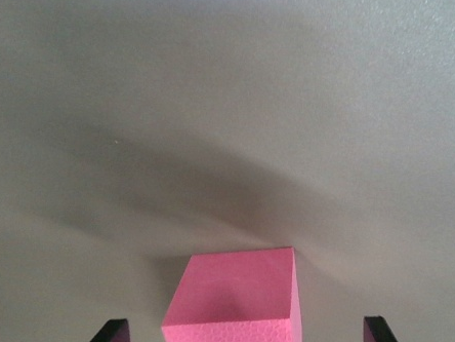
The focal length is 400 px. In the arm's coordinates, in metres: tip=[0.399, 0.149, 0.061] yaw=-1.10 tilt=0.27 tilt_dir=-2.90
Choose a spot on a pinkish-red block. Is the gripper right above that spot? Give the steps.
Pinkish-red block: pixel (232, 326)
Where the gripper would land: (261, 239)
Gap right in the picture ≈ -0.008 m
Gap up in the picture ≈ -0.008 m
Picture right, in the arm's axes = (cos(yaw), sin(yaw)) = (cos(-1.10), sin(-1.10)) = (0.454, -0.891)
Picture up, in the arm's axes = (-sin(yaw), cos(yaw)) = (0.891, 0.454)
Move = gap right * picture right + gap up * picture up = -0.008 * (0.454, -0.891) + (-0.008) * (0.891, 0.454) = (-0.011, 0.003) m
Target = tip + move = (0.399, 0.149) + (-0.011, 0.003) = (0.388, 0.152) m
Distance to move = sqrt((-0.011)^2 + 0.003^2) = 0.011 m
Lined up (within 0.02 m)? 0.011 < 0.02, so yes
